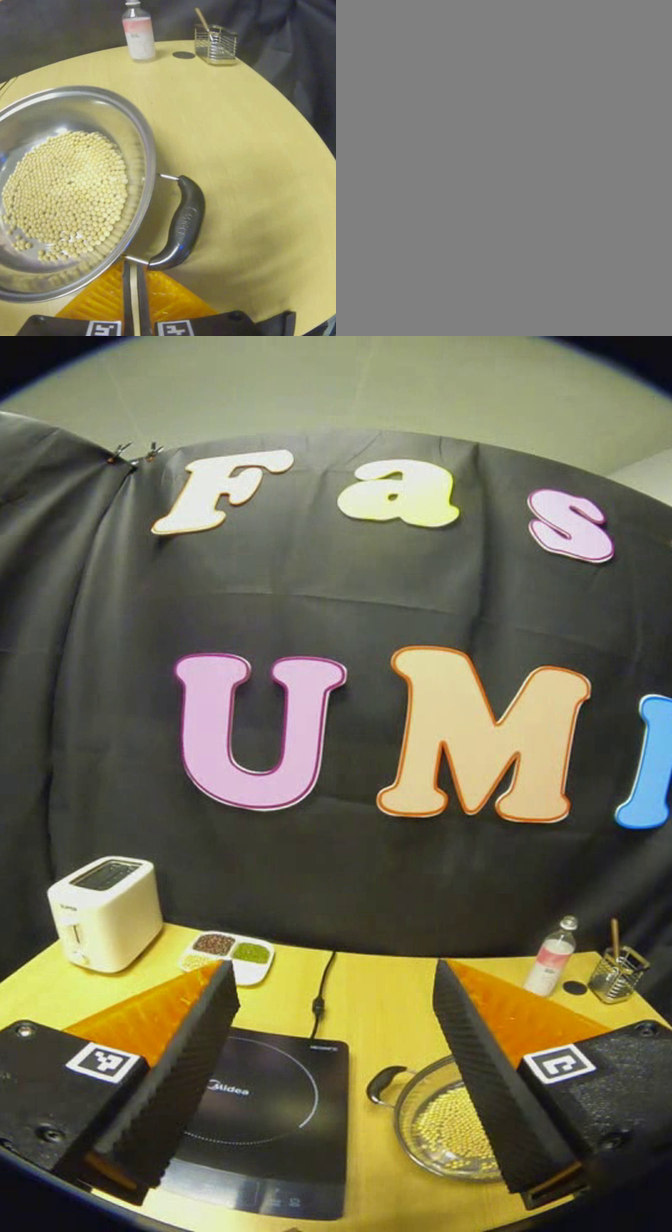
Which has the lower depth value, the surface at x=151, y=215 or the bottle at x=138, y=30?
the surface at x=151, y=215
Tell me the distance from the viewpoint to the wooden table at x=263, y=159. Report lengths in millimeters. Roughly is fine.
256 millimeters
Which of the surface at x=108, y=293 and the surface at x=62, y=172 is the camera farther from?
the surface at x=62, y=172
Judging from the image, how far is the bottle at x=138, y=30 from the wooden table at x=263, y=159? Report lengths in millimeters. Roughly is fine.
371 millimeters
